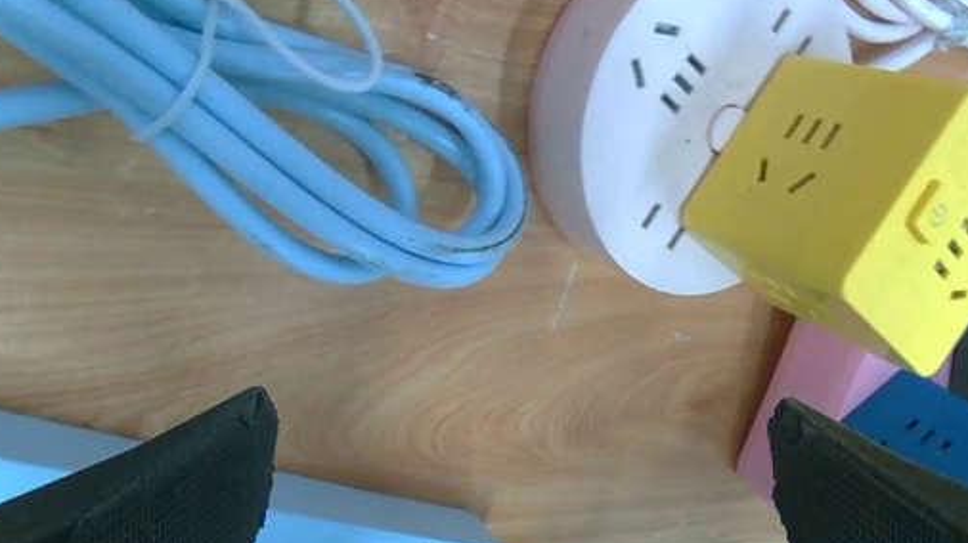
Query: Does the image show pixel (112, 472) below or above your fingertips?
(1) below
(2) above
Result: (1) below
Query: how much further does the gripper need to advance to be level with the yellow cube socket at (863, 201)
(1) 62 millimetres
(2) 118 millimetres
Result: (1) 62 millimetres
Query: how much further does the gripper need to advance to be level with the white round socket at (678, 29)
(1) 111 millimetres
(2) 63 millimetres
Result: (1) 111 millimetres
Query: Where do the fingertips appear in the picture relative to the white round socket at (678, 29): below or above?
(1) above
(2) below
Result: (2) below
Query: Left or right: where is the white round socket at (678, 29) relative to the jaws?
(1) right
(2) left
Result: (1) right
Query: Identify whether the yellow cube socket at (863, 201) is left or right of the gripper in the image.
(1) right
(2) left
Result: (1) right
